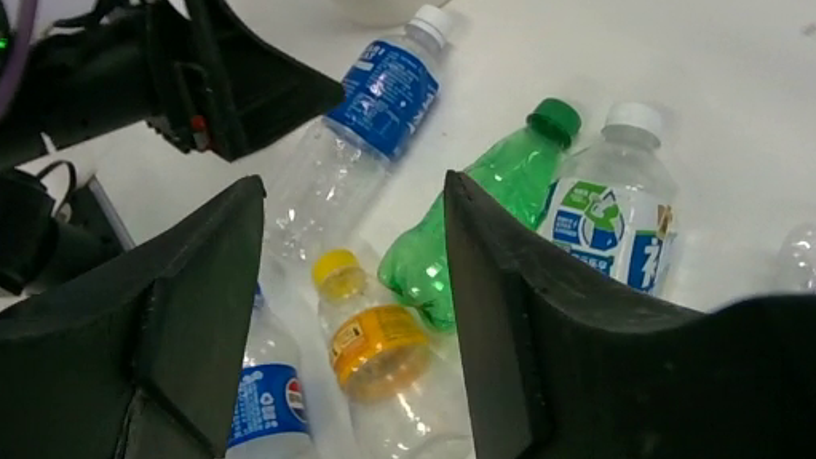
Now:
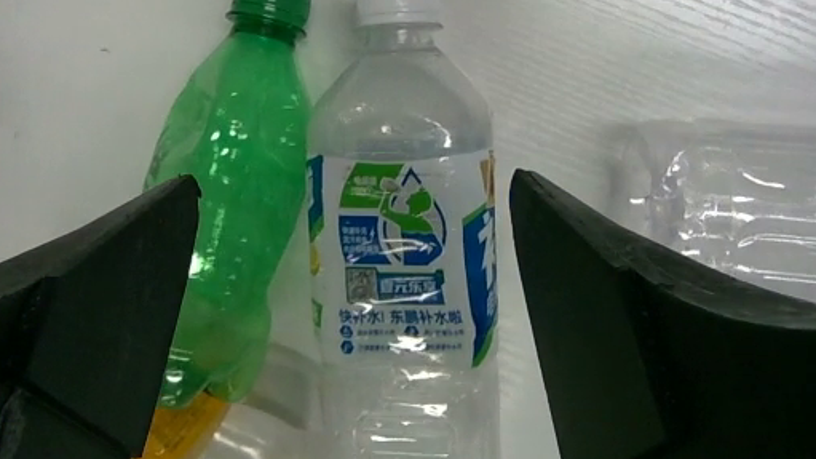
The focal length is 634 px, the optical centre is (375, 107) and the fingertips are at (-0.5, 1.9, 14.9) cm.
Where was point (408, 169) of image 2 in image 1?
[609, 190]
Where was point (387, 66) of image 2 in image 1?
[615, 148]
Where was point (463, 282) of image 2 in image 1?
[626, 269]
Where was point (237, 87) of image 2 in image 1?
[518, 147]
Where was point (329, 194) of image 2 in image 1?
[556, 198]
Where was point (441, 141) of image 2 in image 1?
[635, 184]
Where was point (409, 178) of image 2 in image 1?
[609, 196]
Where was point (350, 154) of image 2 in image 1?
[576, 176]
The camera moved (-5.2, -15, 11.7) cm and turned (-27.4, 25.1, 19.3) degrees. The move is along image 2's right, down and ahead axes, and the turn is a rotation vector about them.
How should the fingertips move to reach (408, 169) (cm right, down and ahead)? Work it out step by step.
Match in image 1: (609, 190)
Lens distortion: small
Without the rotation = (609, 190) rotated by (27.4, -25.1, -19.3) degrees = (288, -155)
Parallax in y = -155 - 169 = -324 px
Pixels from centre = -155 - 107 = -262 px
Depth = (focal length * move down - pixels from centre * move ahead) / parallax = (634 * (-15) - (-262) * 11.7) / (-324) = (-9510 - (-3065.4)) / (-324) = -6444.6 / (-324) = 19.9 cm
Right of the camera = (x - centre x) * depth / focal length = (408 - 375) * 19.9 / 634 = 1.0 cm
Down from the camera = (y - centre y) * depth / focal length = (169 - 107) * 19.9 / 634 = 1.9 cm
Offset = (right, down, depth) - fingertips = (1.0, 1.9, 19.9) - (-0.5, 1.9, 14.9) = (1.5, 0.0, 5.0) cm
Between the fingers? no
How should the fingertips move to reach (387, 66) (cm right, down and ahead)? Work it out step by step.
Match in image 1: (615, 148)
Lens distortion: small
Without the rotation = (615, 148) rotated by (27.4, -25.1, -19.3) degrees = (282, -203)
Parallax in y = -203 - 66 = -269 px
Pixels from centre = -203 - 107 = -310 px
Depth = (focal length * move down - pixels from centre * move ahead) / parallax = (634 * (-15) - (-310) * 11.7) / (-269) = (-9510 - (-3627)) / (-269) = -5883 / (-269) = 21.9 cm
Right of the camera = (x - centre x) * depth / focal length = (387 - 375) * 21.9 / 634 = 0.4 cm
Down from the camera = (y - centre y) * depth / focal length = (66 - 107) * 21.9 / 634 = -1.4 cm
Offset = (right, down, depth) - fingertips = (0.4, -1.4, 21.9) - (-0.5, 1.9, 14.9) = (0.9, -3.3, 7.0) cm
Between the fingers? no
